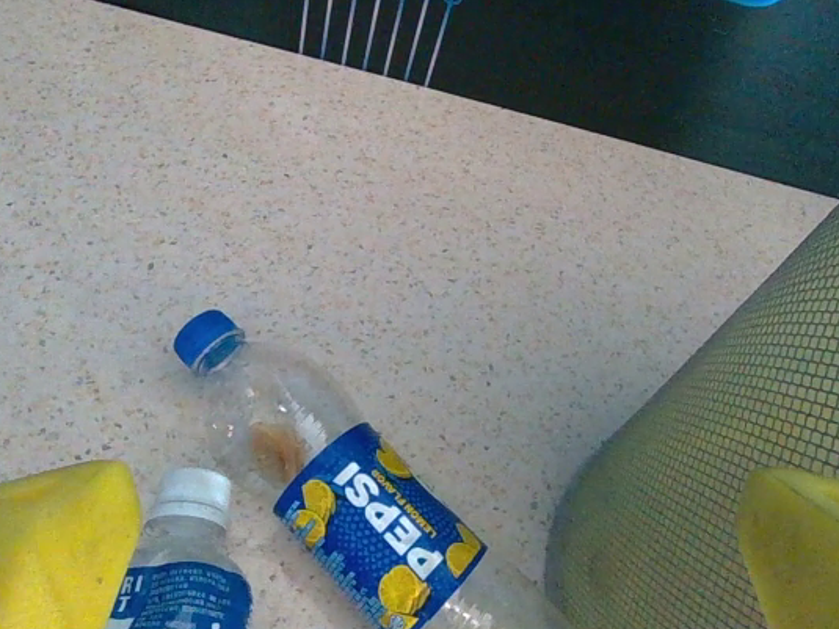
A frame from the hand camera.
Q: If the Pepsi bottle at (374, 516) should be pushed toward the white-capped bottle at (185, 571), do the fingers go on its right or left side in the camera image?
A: Right
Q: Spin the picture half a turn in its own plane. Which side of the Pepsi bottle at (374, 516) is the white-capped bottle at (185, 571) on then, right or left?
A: Right
